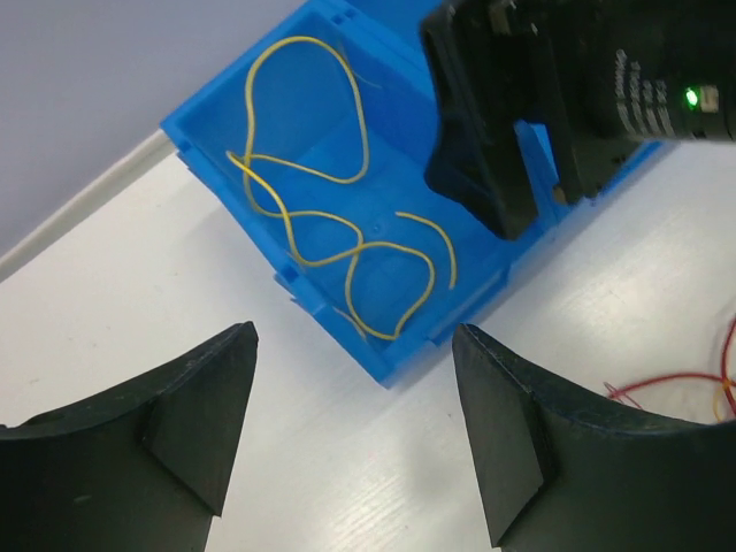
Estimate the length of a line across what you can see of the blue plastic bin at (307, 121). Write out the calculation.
True size ≈ 24.9 cm
Edge pixels: (268, 34), (489, 299)
Size in the image = √((489 − 268)² + (299 − 34)²) = 345 px
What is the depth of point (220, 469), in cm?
11.7
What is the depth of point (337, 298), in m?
0.356
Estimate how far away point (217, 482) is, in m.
0.116
